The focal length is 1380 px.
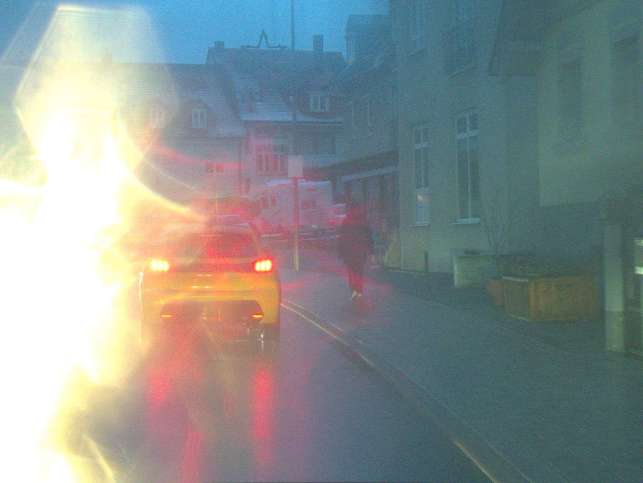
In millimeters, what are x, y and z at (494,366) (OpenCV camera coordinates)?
(1651, 1184, 13150)

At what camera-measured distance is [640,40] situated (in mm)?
17557

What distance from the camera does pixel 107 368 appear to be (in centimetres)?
1563

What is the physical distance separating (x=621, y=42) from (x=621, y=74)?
1.42 feet

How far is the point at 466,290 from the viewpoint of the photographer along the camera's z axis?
25736 mm

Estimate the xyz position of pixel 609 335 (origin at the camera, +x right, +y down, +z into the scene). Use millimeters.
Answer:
(3239, 1050, 15512)

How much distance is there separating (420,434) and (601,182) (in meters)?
10.2

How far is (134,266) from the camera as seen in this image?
1578 cm

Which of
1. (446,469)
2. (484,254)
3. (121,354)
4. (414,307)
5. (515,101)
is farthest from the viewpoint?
(515,101)

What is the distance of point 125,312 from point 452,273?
16559mm

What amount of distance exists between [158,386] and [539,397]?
6008 millimetres

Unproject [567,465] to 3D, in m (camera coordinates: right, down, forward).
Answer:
(1.48, 1.34, 8.32)

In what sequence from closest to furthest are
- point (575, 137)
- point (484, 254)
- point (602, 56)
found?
point (602, 56) < point (575, 137) < point (484, 254)

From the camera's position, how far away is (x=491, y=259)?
25851 mm

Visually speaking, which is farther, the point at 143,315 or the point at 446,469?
the point at 143,315

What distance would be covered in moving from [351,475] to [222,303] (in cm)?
810

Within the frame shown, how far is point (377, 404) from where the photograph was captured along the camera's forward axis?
1120cm

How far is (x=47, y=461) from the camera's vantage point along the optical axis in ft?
28.0

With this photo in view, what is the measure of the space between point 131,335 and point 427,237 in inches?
746

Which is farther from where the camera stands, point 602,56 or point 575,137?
point 575,137

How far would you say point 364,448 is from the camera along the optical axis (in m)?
9.04

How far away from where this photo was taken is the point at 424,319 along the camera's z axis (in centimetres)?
1907
